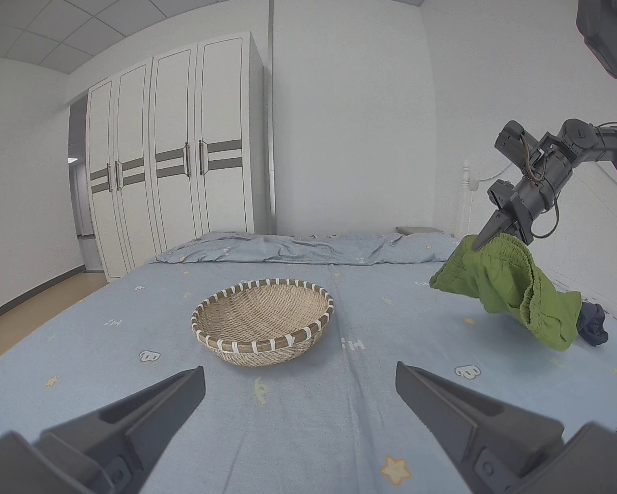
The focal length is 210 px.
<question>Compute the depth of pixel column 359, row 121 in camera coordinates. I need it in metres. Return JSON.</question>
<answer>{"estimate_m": 1.722}</answer>
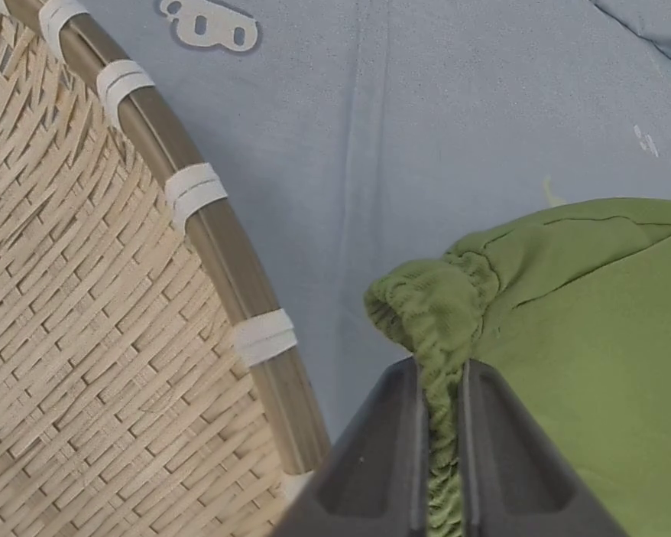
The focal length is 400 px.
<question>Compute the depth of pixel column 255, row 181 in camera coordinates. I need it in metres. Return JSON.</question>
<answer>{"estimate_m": 0.160}</answer>
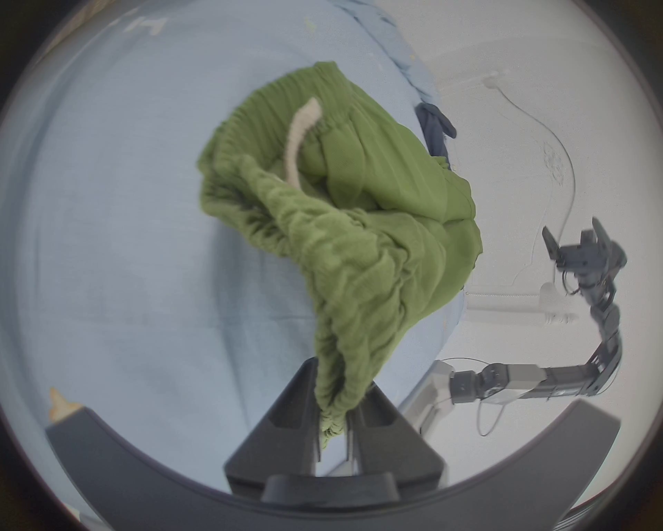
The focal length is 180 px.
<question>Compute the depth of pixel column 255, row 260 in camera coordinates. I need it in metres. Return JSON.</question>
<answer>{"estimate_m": 0.093}</answer>
